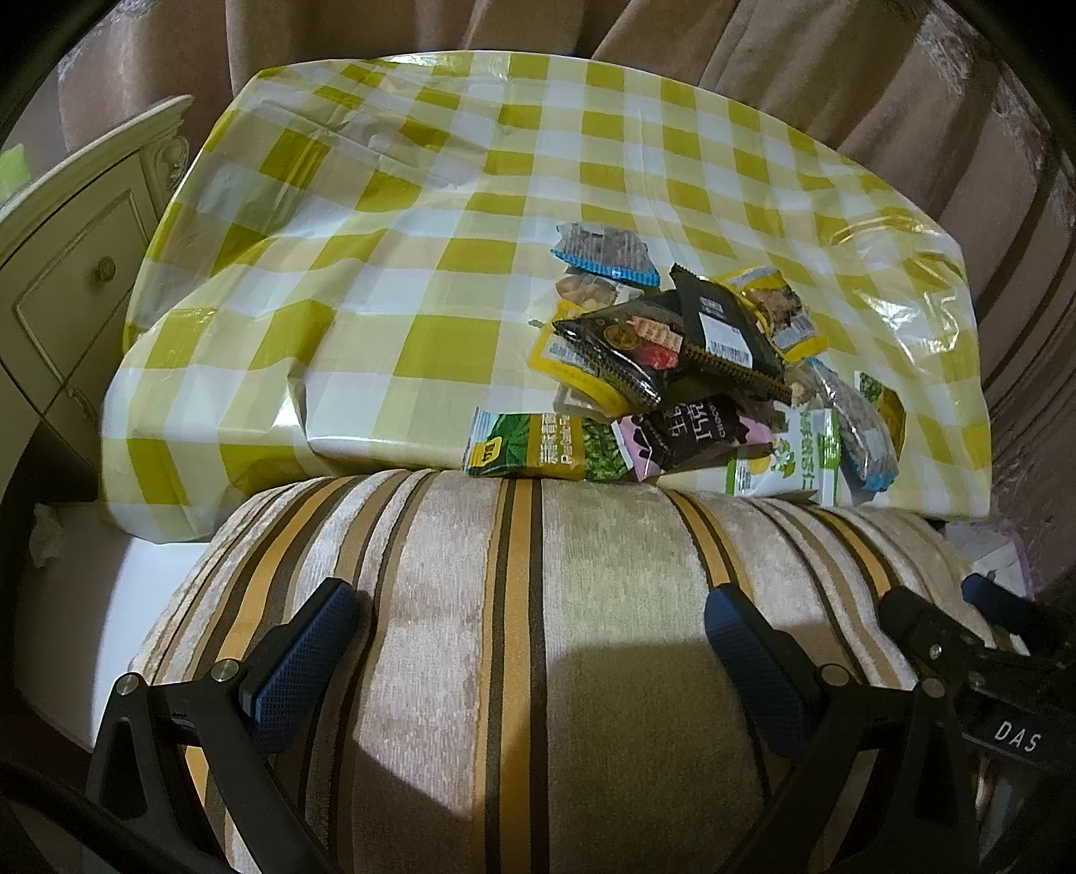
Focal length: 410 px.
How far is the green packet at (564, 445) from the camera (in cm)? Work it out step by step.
True size ≈ 7.3 cm
Edge pixels: (468, 441), (626, 448)
Size in pixels = √((626 − 468)² + (448 − 441)²) = 158 px
Depth = focal length × true size / size in pixels = 410 × 7.3 / 158 = 18.9 cm
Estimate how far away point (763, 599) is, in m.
0.11
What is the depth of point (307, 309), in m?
0.23
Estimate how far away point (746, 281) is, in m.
0.24
